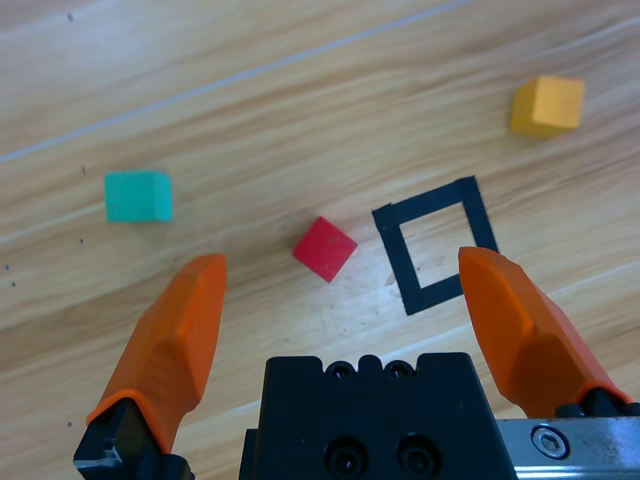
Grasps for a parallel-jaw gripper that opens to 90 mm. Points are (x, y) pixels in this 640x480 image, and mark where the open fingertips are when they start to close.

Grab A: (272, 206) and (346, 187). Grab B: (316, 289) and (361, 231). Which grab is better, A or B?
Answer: B

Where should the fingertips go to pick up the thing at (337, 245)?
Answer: [[295, 226], [350, 269]]

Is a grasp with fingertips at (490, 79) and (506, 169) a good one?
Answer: No

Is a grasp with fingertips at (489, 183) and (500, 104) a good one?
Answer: No

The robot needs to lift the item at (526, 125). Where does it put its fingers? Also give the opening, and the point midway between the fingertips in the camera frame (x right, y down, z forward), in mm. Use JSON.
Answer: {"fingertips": [[533, 158], [552, 69]], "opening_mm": 82, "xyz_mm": [204, -118, 355]}

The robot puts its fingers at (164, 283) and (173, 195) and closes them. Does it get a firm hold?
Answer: No

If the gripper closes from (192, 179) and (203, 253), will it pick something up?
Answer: No

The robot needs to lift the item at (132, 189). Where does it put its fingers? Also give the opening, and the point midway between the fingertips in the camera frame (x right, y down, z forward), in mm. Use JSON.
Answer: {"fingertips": [[134, 163], [146, 237]], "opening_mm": 66, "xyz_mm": [-155, -37, 341]}

